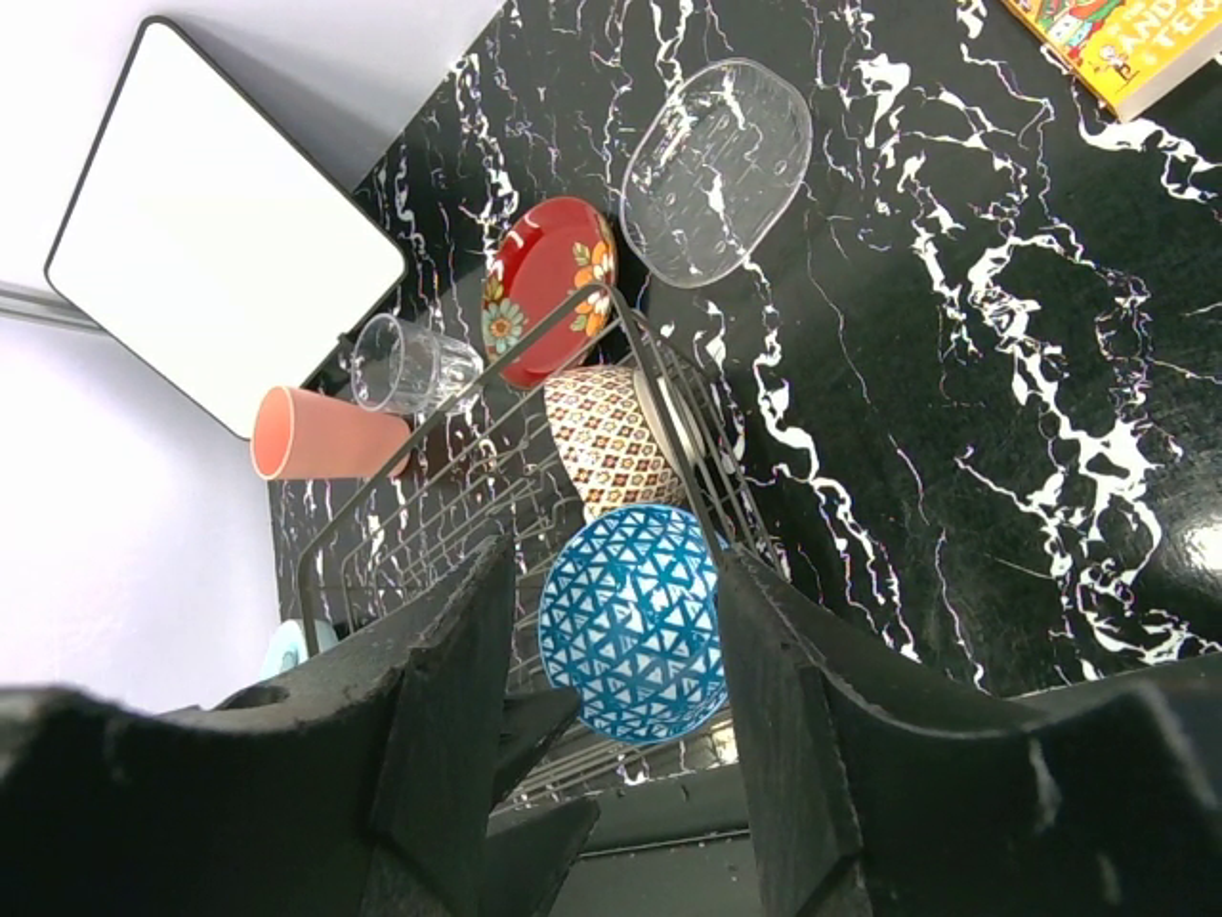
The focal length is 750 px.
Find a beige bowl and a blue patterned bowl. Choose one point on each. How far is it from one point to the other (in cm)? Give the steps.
Beige bowl: pixel (617, 467), depth ≈ 40.3 cm
Blue patterned bowl: pixel (631, 591), depth ≈ 40.0 cm
Offset in the image plane ≈ 6.7 cm
Depth offset = 40.3 - 40.0 = 0.3 cm
Total distance = sqrt(offset in the image plane^2 + depth offset^2) = sqrt(6.7^2 + 0.3^2) = 6.7 cm
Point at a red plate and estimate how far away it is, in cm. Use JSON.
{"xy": [558, 249], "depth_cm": 60.9}
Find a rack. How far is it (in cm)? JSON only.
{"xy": [485, 476], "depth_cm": 64.6}
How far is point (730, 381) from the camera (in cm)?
49.5
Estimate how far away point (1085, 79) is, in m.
0.350
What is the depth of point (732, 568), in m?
0.129
